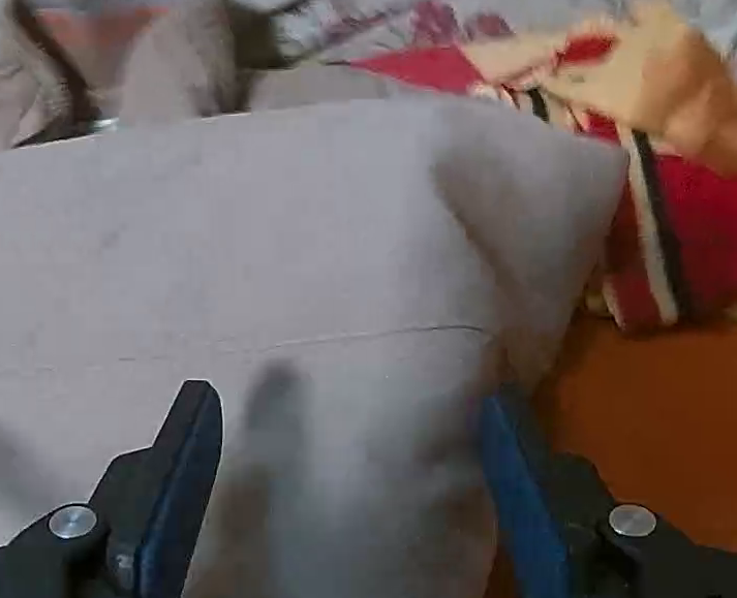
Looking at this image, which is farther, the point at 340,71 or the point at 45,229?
the point at 340,71

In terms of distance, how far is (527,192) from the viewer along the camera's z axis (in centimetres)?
17.6

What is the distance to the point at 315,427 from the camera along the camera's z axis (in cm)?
13.4

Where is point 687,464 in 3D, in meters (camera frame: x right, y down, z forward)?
(0.086, 0.046, 0.154)

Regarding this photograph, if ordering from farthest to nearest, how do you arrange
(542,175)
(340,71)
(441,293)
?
(340,71) > (542,175) > (441,293)

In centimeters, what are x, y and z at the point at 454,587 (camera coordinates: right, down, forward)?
(1.7, 5.8, 11.8)

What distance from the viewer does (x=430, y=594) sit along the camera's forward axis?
115mm

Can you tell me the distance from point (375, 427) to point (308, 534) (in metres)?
0.027

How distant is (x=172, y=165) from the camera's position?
0.633 feet

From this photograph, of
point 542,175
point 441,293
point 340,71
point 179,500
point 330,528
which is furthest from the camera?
point 340,71

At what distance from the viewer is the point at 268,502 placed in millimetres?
125

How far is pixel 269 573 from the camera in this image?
0.378 feet

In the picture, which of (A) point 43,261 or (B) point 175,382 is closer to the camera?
(B) point 175,382

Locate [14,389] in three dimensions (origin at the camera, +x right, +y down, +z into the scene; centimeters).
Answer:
(-10.6, 3.0, 17.1)

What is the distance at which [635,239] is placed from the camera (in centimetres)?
19.3

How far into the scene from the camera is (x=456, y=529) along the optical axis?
0.123 metres

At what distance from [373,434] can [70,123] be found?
23.0cm

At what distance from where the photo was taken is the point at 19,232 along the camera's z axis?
201mm

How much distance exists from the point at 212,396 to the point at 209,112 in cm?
15.1

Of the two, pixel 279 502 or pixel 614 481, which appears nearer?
pixel 279 502

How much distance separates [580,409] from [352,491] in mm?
78

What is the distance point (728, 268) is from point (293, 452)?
14.3 centimetres

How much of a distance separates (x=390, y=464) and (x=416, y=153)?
8.4cm
